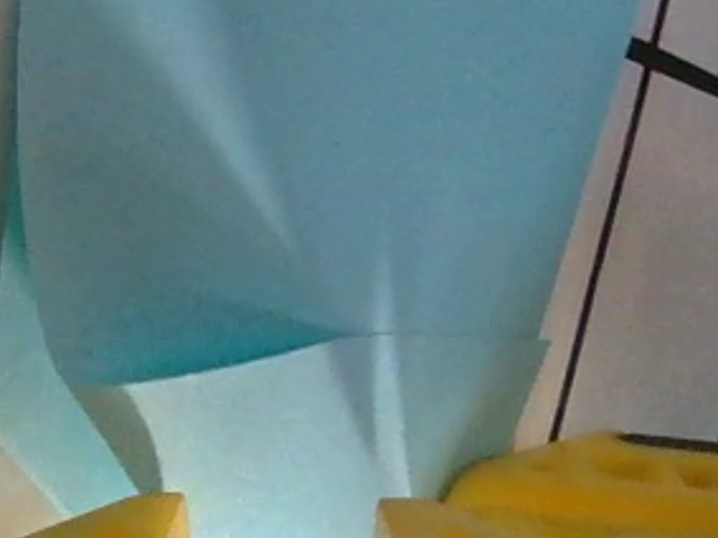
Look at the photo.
### Which object has the greater depth, the point at (579, 44) or the paper at (346, 21)?
A: the paper at (346, 21)
B: the point at (579, 44)
B: the point at (579, 44)

### Where along the depth axis is the point at (693, 92), counting from the camera?
A: 38.2 cm
B: 19.4 cm
B: 19.4 cm

### Need depth of the point at (272, 249) from the camera.
A: 6.9 cm
B: 2.7 cm
C: 11.2 cm
D: 4.3 cm
C: 11.2 cm

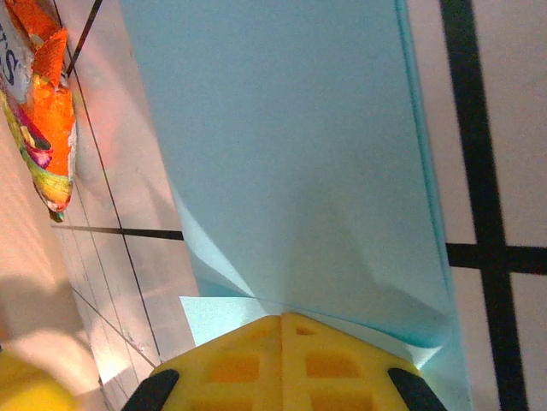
### Which object has the greater depth, the snack packet at (47, 128) or the point at (180, 41)?
A: the snack packet at (47, 128)
B: the point at (180, 41)
A: the snack packet at (47, 128)

### Where along the depth axis is the point at (157, 266), counting from the camera?
A: 3.8 cm
B: 17.1 cm
C: 8.0 cm
D: 36.3 cm
B: 17.1 cm

### Need depth of the point at (49, 266) from the camera.
A: 27.2 cm
B: 57.0 cm
B: 57.0 cm

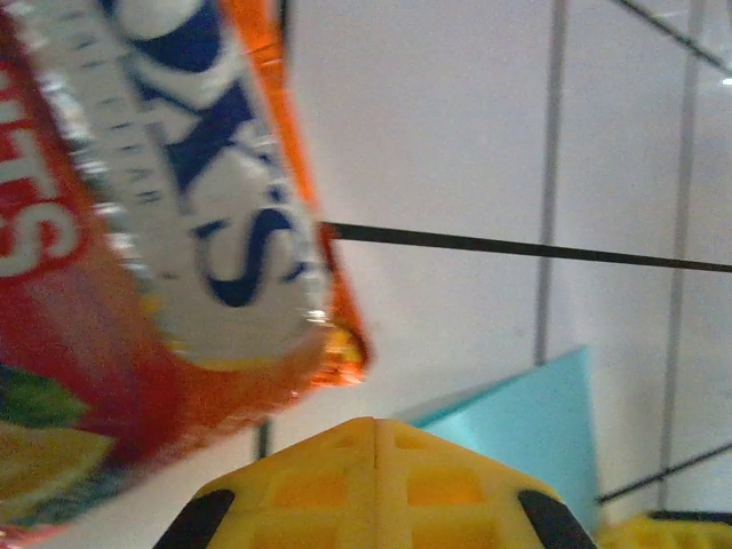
### Which object has the greater depth, the red-and-orange snack packet at (149, 262) or the point at (677, 494)?
A: the red-and-orange snack packet at (149, 262)
B: the point at (677, 494)
B: the point at (677, 494)

### Where along the depth axis is the point at (301, 472), counting from the camera?
A: 7.1 cm
B: 0.7 cm
C: 1.5 cm
D: 3.3 cm
A: 7.1 cm

### Need depth of the point at (462, 420) from the camera.
A: 8.8 cm
B: 13.9 cm
B: 13.9 cm

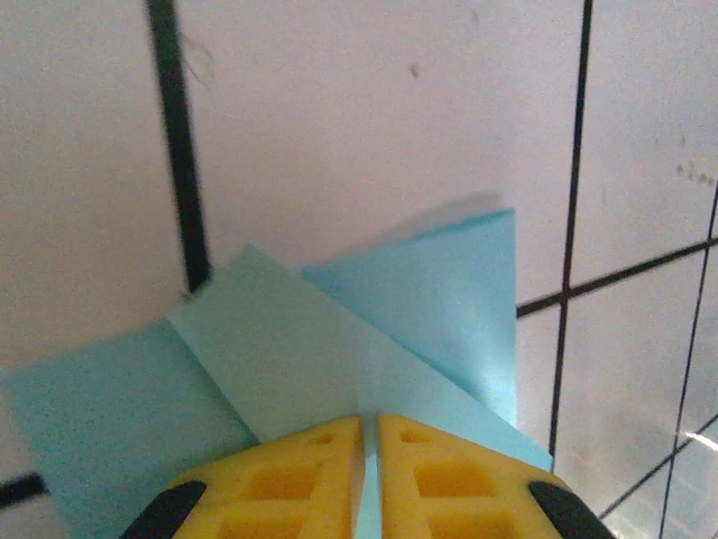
### Which object has the greater depth, the point at (700, 210) or the point at (318, 24)?
A: the point at (318, 24)
B: the point at (700, 210)
B: the point at (700, 210)

### Where along the depth axis is the layered paper at (369, 326), counting from the camera?
A: 18.8 cm
B: 8.9 cm
B: 8.9 cm

### Need depth of the point at (277, 143) from the camera.
A: 0.9 cm
B: 7.1 cm
C: 1.7 cm
D: 3.5 cm
B: 7.1 cm

